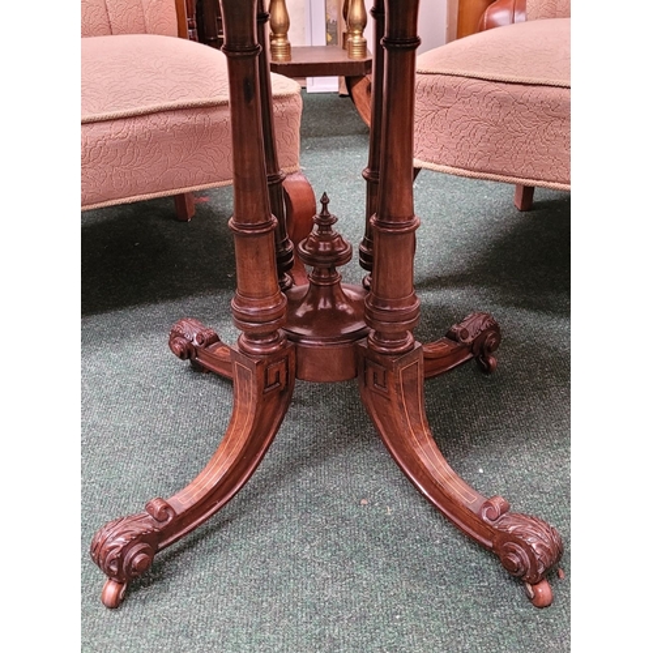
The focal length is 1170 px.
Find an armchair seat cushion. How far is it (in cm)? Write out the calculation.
Position in the image: (165, 118)
Endpoints: (81, 118), (298, 120)
Apparent size = √((298 - 81)² + (120 - 118)²) = 217 px
Physical size ≈ 40.4 cm
Depth = focal length · physical size / apparent size = 1170 · 40.4 / 217 = 217.8 cm
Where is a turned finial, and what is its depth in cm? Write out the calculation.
Position in the image: (324, 243)
Endpoints: (323, 274), (324, 193)
Apparent size = √((324 - 323)² + (274 - 193)²) = 81 px
Physical size ≈ 12.5 cm
Depth = focal length · physical size / apparent size = 1170 · 12.5 / 81 = 180.6 cm
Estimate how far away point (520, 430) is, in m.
1.98
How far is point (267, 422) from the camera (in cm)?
177.3
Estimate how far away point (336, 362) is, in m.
1.78
